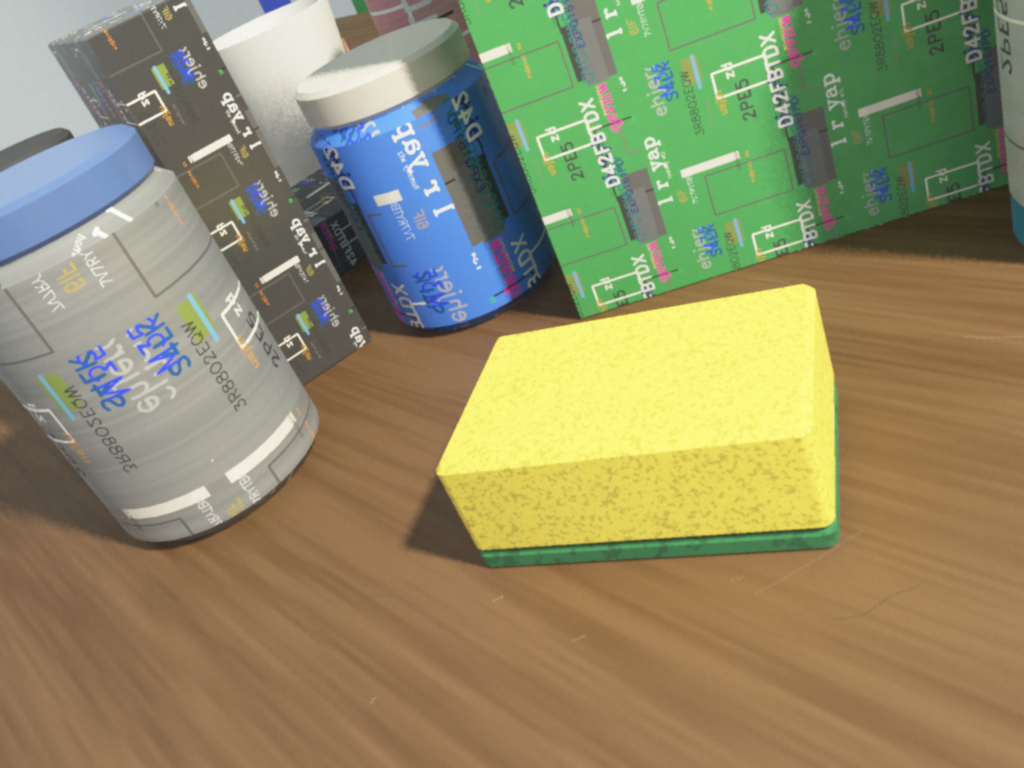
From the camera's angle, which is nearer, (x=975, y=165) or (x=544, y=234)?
(x=975, y=165)

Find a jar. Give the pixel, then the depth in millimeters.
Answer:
(141,342), 287 millimeters

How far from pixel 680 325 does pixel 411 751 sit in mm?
130

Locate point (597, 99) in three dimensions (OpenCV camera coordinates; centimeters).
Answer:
(2.9, -9.6, 30.8)

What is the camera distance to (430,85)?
13.17 inches

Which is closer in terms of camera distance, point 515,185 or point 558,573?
point 558,573

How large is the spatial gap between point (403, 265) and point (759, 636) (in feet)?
0.705

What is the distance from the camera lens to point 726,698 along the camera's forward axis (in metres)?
0.199

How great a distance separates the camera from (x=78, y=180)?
269 millimetres

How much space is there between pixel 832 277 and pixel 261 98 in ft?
1.218

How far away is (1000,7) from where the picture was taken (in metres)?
0.254

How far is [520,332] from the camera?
36.5 cm

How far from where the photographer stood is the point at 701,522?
0.744 feet

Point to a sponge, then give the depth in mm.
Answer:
[653, 436], 218 mm

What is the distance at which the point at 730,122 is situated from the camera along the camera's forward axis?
311mm

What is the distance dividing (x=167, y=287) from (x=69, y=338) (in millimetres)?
33

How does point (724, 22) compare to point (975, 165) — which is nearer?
point (724, 22)

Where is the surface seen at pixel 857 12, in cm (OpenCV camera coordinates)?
(11.0, -11.8, 29.1)

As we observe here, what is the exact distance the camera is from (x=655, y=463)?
0.718ft
